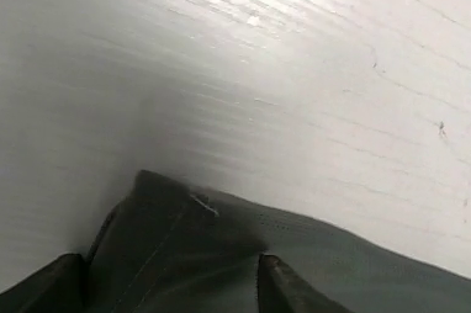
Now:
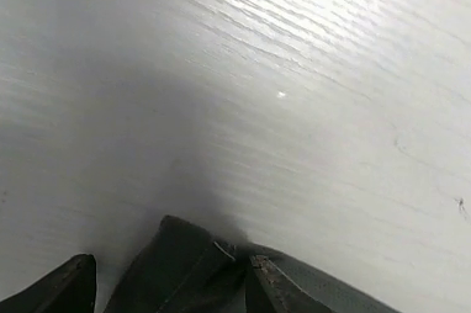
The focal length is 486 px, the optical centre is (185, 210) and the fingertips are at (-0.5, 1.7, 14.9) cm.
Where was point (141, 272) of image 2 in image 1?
[118, 234]
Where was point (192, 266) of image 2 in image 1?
[172, 224]
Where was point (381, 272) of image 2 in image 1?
[364, 206]
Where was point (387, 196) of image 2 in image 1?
[368, 125]
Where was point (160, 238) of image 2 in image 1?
[136, 196]
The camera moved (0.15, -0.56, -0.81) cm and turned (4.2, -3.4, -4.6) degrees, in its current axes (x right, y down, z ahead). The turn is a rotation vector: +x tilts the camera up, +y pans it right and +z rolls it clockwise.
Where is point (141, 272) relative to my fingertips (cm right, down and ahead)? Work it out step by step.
Match in image 1: (118, 234)
Lens distortion: small
With the camera's turn undone = (118, 234) rotated by (-4.2, 3.4, 4.6) degrees = (144, 265)
Disparity in y = 265 − 272 = -7 px, too small to triangulate
Estimated depth ≈ 15.2 cm
Right of the camera = (x − centre x) × depth ÷ focal length = (141 − 185) × 15.2 ÷ 486 = -1.4 cm
Down from the camera = (y − centre y) × depth ÷ focal length = (272 − 210) × 15.2 ÷ 486 = 1.9 cm
From the fingertips = (right, down, depth) − fingertips = (-1.4, 1.9, 15.2) − (-0.5, 1.7, 14.9) = (-0.9, 0.2, 0.3) cm
If I closed now, would that point be between the fingertips? yes
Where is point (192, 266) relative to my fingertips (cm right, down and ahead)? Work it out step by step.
Match in image 1: (172, 224)
Lens distortion: small
With the camera's turn undone = (172, 224) rotated by (-4.2, 3.4, 4.6) degrees = (198, 260)
Disparity in x = 198 − 192 = 6 px, too small to triangulate
Estimated depth ≈ 15.0 cm
Right of the camera = (x − centre x) × depth ÷ focal length = (192 − 185) × 15.0 ÷ 486 = 0.2 cm
Down from the camera = (y − centre y) × depth ÷ focal length = (266 − 210) × 15.0 ÷ 486 = 1.7 cm
From the fingertips = (right, down, depth) − fingertips = (0.2, 1.7, 15.0) − (-0.5, 1.7, 14.9) = (0.7, 0.0, 0.1) cm
If I closed now, would that point be between the fingertips? yes
